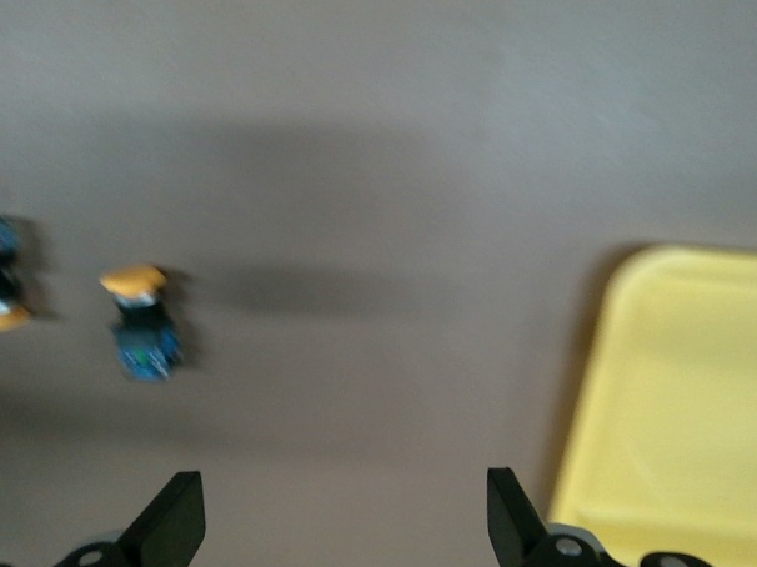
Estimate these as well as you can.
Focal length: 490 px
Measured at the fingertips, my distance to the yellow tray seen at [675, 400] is 0.310 m.
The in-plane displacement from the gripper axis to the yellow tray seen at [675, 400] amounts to 0.238 m right and 0.038 m down.
